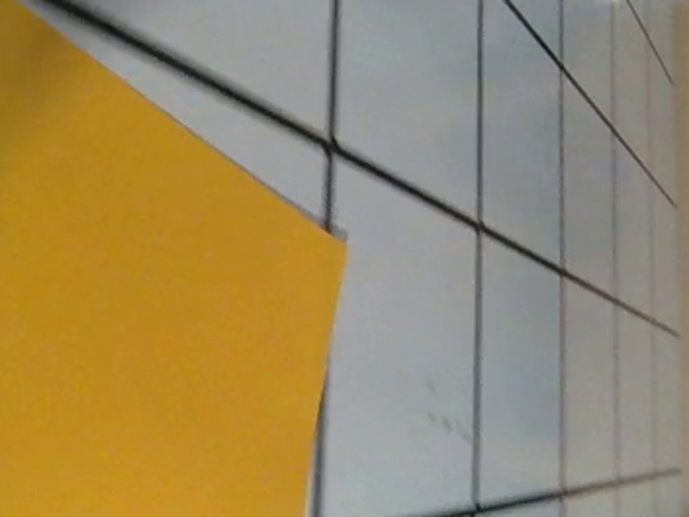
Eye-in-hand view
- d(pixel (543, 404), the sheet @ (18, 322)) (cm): 26.2
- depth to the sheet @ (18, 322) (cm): 11.9
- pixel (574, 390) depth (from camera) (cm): 37.7
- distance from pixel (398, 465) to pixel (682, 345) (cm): 46.6
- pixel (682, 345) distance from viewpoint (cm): 62.4
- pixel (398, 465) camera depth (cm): 22.4
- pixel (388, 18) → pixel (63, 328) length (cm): 15.2
